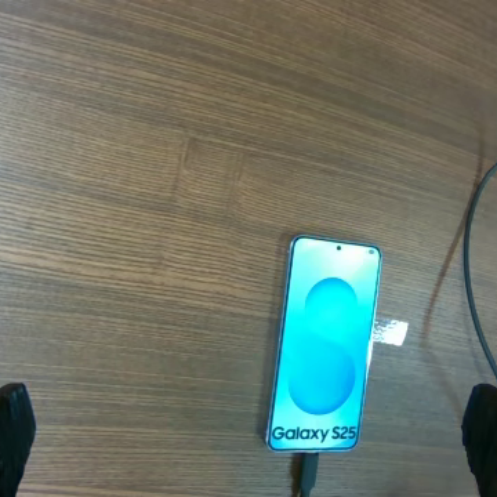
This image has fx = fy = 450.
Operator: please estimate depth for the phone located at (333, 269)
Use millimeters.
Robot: 309
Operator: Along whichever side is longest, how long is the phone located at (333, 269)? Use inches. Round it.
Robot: 6
